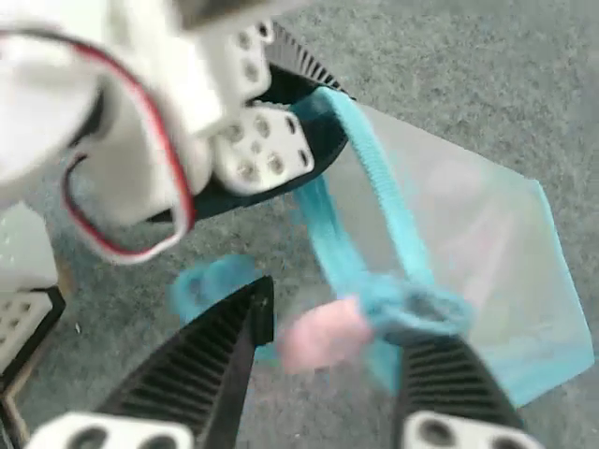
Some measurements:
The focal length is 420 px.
Is the point at [569, 227] located more distant from the camera compared to the point at [175, 329]?
=> yep
Please report the distance between the lens and the point at [10, 360]. No need to be exact.
=> Its depth is about 23 centimetres.
Measure how much further back the point at [509, 106] is relative to the point at [305, 157]. No need to be exact.
=> My estimate is 15 centimetres.
What distance is the point at [249, 237] from the camera at? No need to be exact.
=> Roughly 26 centimetres from the viewpoint.
how far between the point at [175, 329] and the point at [569, 227]
No need to be exact.
=> Close to 27 centimetres.
What's the distance to the point at [478, 405] from the camera position? No need to be exact.
=> Somewhere near 8 centimetres.
what's the real distance the point at [305, 157] to the point at [249, 237]
No need to be exact.
=> Roughly 12 centimetres in a straight line.
How far are the point at [478, 405] and the point at [10, 360] from each other? No need to be exact.
=> 25 centimetres or so.
